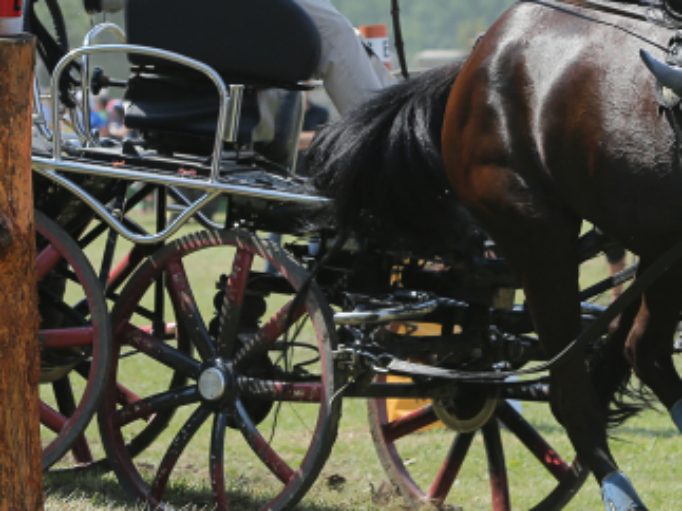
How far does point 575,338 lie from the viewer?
10.7m

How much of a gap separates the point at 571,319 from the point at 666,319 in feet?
2.28

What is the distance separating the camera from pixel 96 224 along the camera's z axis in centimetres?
1237

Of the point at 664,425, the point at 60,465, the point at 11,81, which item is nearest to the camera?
the point at 11,81

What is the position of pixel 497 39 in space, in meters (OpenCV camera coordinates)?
(0.53, -0.73, 10.77)

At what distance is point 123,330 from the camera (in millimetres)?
11450

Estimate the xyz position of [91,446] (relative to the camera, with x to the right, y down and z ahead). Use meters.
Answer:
(-1.08, 0.83, 13.90)

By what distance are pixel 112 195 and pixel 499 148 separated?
5.62 feet

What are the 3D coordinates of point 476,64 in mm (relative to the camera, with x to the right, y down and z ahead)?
(456, -645, 10791)

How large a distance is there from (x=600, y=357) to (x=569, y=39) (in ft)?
5.68

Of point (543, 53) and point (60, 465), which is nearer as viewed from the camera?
point (543, 53)

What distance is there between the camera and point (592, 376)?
38.1 ft

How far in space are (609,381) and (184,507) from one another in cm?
162

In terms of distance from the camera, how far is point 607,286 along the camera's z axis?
11.3 m

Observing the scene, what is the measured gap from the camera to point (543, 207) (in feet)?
34.4

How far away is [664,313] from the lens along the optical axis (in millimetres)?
11257

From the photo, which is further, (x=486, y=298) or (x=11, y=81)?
(x=486, y=298)

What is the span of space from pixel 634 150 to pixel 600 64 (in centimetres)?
40

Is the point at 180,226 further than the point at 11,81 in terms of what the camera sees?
Yes

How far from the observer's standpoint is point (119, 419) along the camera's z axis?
11.5m

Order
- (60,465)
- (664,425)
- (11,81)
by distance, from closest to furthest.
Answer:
(11,81) < (60,465) < (664,425)

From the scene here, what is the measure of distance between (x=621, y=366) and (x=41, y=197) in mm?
2191

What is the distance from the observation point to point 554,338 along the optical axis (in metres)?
10.8
